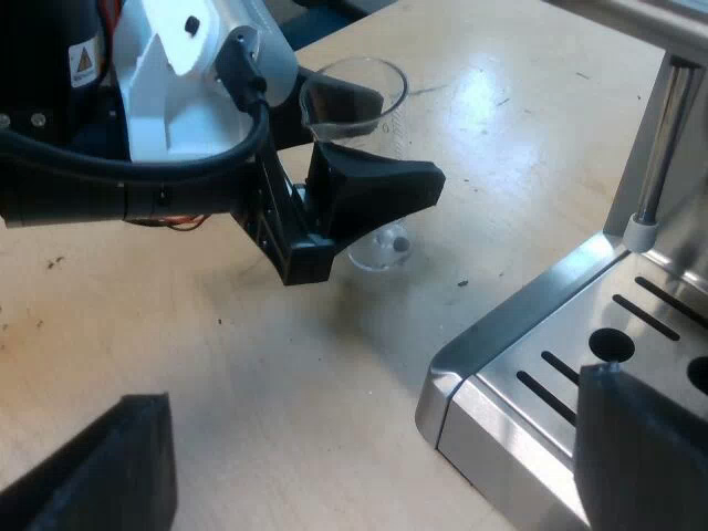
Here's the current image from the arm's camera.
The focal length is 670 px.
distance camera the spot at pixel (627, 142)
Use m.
0.473 m

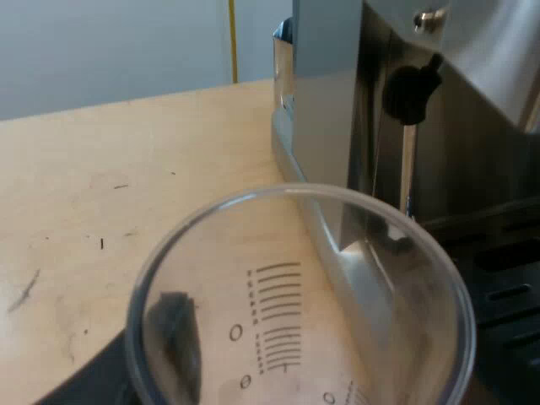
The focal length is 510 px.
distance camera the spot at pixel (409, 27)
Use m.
0.209 m

